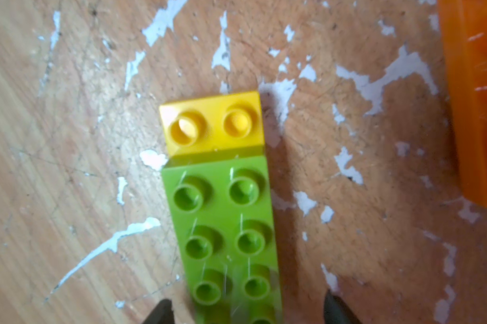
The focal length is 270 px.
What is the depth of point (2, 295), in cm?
11.1
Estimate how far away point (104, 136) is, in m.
0.100
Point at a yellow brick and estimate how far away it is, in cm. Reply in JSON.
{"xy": [219, 122], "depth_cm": 8.4}
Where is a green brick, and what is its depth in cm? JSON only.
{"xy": [216, 183], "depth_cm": 8.0}
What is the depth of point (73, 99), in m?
0.099
